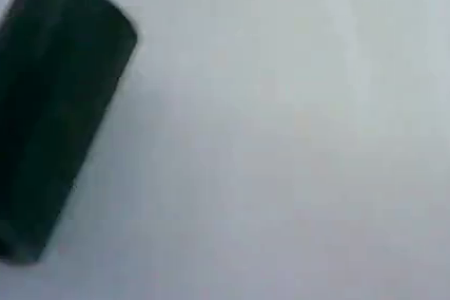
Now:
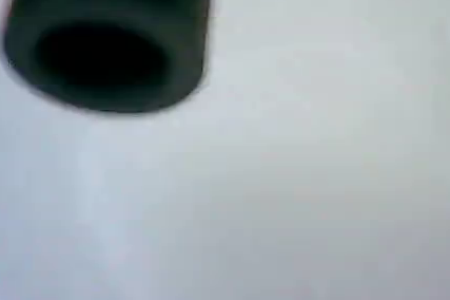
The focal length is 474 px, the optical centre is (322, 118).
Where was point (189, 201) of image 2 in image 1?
[342, 179]
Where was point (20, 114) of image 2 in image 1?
[242, 23]
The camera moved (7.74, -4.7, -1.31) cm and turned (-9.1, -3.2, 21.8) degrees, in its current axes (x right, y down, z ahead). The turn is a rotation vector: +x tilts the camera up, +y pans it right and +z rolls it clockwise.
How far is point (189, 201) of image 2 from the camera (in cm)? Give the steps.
In image 1: (342, 179)
Lens distortion: small
With the camera's turn undone = (342, 179) rotated by (9.1, 3.2, -21.8) degrees = (375, 89)
Disparity in x = 375 - 189 = 186 px
Pixels from centre = 375 - 322 = 53 px
Depth = (focal length * move right - pixels from centre * move ahead) / disparity = (474 * 7.74 - 53 * (-1.31)) / 186 = (3668.76 - (-69.43)) / 186 = 3738.19 / 186 = 20.1 cm
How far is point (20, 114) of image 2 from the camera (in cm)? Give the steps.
In image 1: (242, 23)
Lens distortion: small
With the camera's turn undone = (242, 23) rotated by (9.1, 3.2, -21.8) degrees = (221, -22)
Disparity in x = 221 - 20 = 201 px
Pixels from centre = 221 - 322 = -101 px
Depth = (focal length * move right - pixels from centre * move ahead) / disparity = (474 * 7.74 - (-101) * (-1.31)) / 201 = (3668.76 - 132.31) / 201 = 3536.45 / 201 = 17.6 cm
